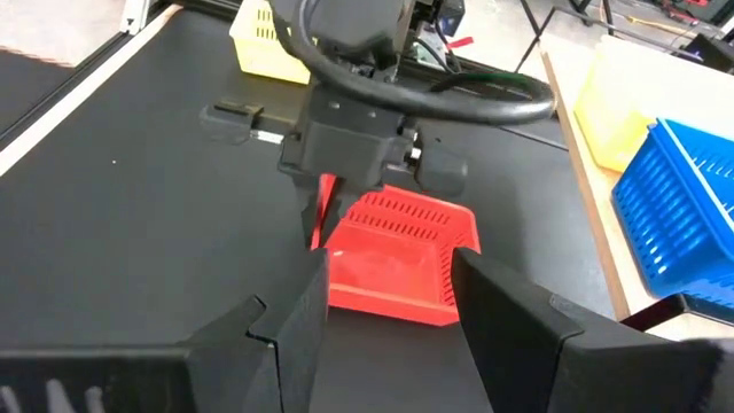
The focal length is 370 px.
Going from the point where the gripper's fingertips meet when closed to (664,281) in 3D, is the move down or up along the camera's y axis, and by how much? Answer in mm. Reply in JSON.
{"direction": "down", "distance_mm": 27}

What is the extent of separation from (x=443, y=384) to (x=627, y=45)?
332mm

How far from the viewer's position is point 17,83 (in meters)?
0.40

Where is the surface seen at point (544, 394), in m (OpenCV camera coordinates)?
(0.031, 0.034, 0.066)

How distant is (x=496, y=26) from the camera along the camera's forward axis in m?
2.83

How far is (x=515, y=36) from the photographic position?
9.176ft

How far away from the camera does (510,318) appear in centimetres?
7.5

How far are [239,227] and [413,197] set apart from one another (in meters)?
0.17

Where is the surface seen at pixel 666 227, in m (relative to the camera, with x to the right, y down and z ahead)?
(0.181, 0.014, 0.223)

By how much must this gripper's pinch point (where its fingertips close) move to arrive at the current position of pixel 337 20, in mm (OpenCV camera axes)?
(-23, -100, 57)

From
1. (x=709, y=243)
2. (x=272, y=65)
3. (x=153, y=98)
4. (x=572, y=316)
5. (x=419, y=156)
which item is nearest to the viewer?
(x=572, y=316)

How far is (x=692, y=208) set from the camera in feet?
0.68

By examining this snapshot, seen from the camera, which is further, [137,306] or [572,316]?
[137,306]

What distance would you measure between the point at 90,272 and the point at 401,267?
0.866 ft

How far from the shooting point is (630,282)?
228mm

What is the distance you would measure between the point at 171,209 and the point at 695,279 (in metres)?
0.39

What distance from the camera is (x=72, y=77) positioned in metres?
0.43

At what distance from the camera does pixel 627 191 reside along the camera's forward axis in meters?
0.27

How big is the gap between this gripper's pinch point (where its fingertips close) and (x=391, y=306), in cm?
21.5

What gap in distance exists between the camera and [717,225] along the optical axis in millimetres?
189

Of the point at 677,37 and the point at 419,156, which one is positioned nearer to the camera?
the point at 419,156

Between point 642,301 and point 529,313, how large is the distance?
20.4cm

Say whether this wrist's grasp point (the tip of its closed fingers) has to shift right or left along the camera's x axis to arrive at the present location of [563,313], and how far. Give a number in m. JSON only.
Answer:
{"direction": "right", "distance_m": 0.026}

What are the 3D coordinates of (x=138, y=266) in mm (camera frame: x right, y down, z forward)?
(-188, 52, 305)

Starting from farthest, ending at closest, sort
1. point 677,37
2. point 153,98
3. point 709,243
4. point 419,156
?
point 677,37 > point 153,98 > point 419,156 > point 709,243

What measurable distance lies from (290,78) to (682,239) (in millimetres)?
464

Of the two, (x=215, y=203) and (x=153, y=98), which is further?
(x=153, y=98)
